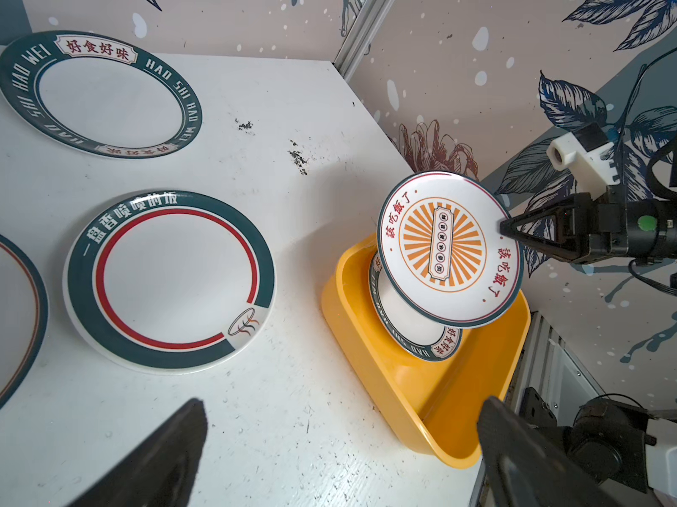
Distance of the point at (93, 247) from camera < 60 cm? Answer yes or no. yes
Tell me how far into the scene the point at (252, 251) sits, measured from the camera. approximately 33.9 cm
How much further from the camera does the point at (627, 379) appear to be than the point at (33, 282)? approximately 37.7 cm
